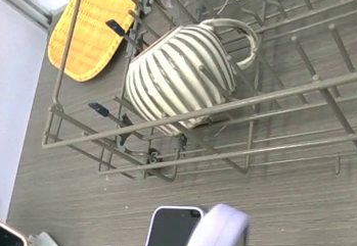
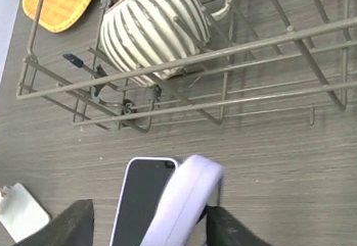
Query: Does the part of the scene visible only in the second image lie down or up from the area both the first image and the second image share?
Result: Down.
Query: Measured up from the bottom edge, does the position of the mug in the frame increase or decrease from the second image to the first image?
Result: Decrease.
